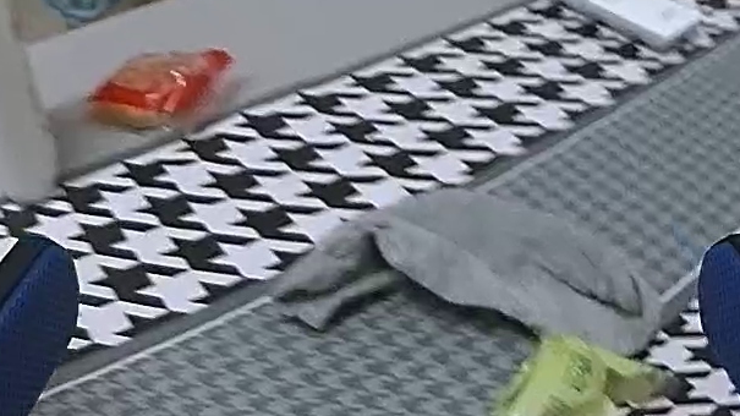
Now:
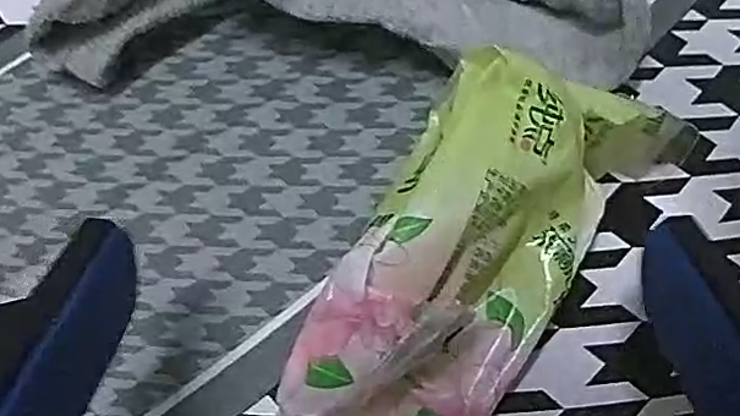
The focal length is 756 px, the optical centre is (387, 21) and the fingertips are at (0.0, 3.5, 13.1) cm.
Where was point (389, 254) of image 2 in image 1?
out of view
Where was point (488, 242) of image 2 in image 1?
out of view
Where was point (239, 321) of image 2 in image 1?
out of view
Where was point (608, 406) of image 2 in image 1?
out of view
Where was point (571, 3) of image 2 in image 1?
[613, 299]
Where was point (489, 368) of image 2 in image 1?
out of view
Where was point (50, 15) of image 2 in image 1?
[295, 285]
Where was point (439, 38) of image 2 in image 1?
[531, 317]
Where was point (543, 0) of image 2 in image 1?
[597, 295]
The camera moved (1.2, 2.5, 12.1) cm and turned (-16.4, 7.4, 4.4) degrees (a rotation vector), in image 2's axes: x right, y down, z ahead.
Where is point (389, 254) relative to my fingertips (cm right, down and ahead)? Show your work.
In image 1: out of view, so can't triangulate
Estimated depth ≈ 9.6 cm
Right of the camera = (x − centre x) × depth ÷ focal length = (389 − 387) × 9.6 ÷ 756 = 0.0 cm
Down from the camera = (y − centre y) × depth ÷ focal length = (254 − 21) × 9.6 ÷ 756 = 3.0 cm
Offset = (right, down, depth) − fingertips = (0.0, 3.0, 9.6) − (0.0, 3.5, 13.1) = (0.0, -0.5, -3.5) cm
Between the fingers? maybe
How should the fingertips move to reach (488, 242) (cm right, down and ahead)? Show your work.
In image 1: out of view, so can't triangulate
Estimated depth ≈ 11.3 cm
Right of the camera = (x − centre x) × depth ÷ focal length = (488 − 387) × 11.3 ÷ 756 = 1.5 cm
Down from the camera = (y − centre y) × depth ÷ focal length = (242 − 21) × 11.3 ÷ 756 = 3.3 cm
Offset = (right, down, depth) − fingertips = (1.5, 3.3, 11.3) − (0.0, 3.5, 13.1) = (1.5, -0.2, -1.8) cm
Between the fingers? yes
